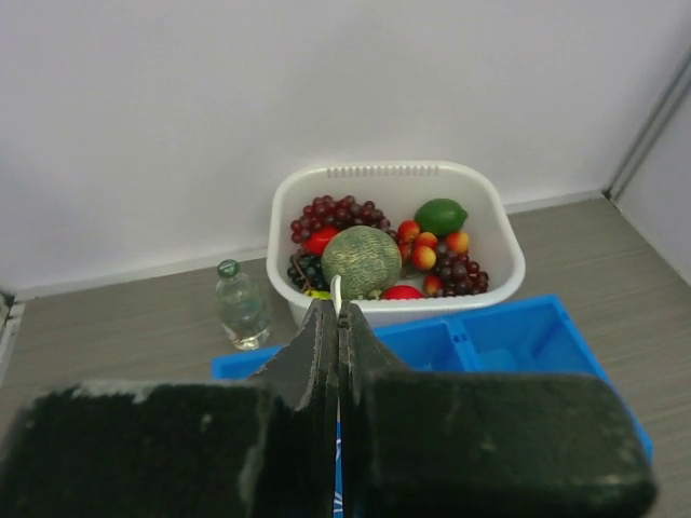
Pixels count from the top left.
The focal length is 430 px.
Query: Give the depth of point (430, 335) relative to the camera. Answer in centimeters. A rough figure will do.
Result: 55 cm
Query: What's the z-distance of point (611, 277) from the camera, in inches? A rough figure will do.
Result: 29 in
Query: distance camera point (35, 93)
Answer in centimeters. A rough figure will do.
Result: 51 cm
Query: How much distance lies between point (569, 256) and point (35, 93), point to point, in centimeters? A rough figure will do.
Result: 85 cm
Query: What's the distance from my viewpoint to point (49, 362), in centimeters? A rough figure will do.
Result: 63 cm
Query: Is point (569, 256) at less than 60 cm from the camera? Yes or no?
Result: No
